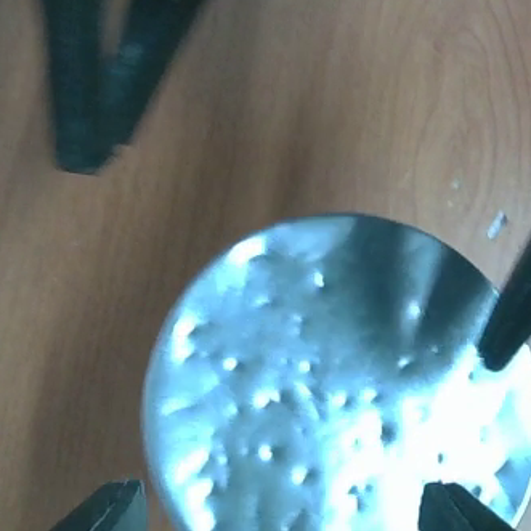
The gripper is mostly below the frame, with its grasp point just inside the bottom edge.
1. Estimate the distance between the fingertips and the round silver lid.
About 1.5 inches
